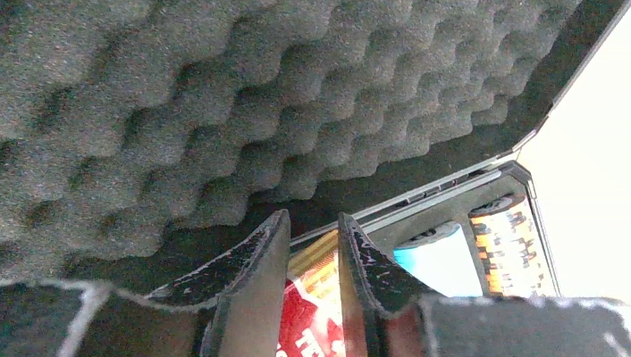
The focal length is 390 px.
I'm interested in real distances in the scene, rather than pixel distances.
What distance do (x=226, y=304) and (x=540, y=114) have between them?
20.2cm

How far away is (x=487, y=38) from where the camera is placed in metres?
0.166

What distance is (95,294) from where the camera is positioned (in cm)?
3.4

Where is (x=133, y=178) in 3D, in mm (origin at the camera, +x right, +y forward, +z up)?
(-57, 124, 0)

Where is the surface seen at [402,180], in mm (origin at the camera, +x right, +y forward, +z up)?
(43, 188, -1)

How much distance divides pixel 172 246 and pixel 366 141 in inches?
3.61

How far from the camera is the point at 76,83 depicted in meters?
0.094

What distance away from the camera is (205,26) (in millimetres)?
100

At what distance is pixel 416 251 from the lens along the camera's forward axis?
177mm

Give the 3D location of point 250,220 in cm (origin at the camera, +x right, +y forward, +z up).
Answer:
(-2.7, 16.0, -1.7)

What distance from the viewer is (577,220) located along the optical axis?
0.989ft

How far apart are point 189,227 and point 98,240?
0.031 metres

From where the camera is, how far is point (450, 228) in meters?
0.188

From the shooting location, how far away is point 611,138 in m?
0.327

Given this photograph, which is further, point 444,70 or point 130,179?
point 444,70

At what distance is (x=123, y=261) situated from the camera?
142 millimetres

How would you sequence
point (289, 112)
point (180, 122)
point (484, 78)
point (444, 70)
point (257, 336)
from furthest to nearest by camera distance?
point (484, 78)
point (444, 70)
point (289, 112)
point (180, 122)
point (257, 336)

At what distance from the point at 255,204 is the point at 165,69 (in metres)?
0.072

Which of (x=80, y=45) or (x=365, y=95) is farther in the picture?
(x=365, y=95)

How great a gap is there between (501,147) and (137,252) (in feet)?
0.617

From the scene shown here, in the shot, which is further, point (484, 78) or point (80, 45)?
point (484, 78)

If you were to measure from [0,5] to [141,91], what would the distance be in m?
0.032

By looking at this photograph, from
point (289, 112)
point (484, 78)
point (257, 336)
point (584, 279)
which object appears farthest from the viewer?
point (584, 279)
